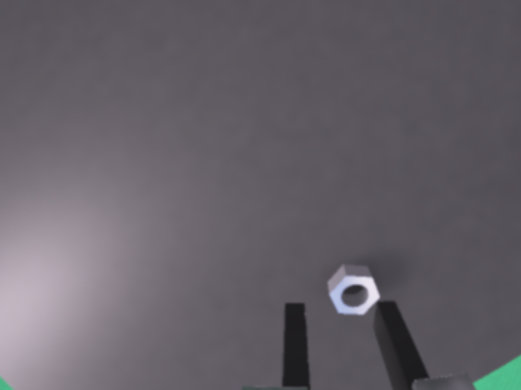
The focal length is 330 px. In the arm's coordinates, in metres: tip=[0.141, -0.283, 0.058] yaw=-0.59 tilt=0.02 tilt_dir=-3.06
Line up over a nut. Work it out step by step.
Nut: at (357, 299)
Going straight down, the gripper lands at: (328, 251)
Gap right in the picture ≈ 0.019 m
Gap up in the picture ≈ -0.030 m
Picture right, in the arm's axes = (cos(yaw), sin(yaw)) = (cos(-0.59), sin(-0.59)) = (0.831, -0.556)
Picture up, in the arm's axes = (-sin(yaw), cos(yaw)) = (0.556, 0.831)
Move = gap right · picture right + gap up · picture up = 0.019 · (0.831, -0.556) + (-0.030) · (0.556, 0.831) = (-0.001, -0.035) m
Target = tip + move = (0.141, -0.283) + (-0.001, -0.035) = (0.140, -0.318) m
Distance to move = √((-0.001)² + (-0.035)²) = 0.035 m
Lined up already (within 0.02 m)? 0.035 ≥ 0.02, so no
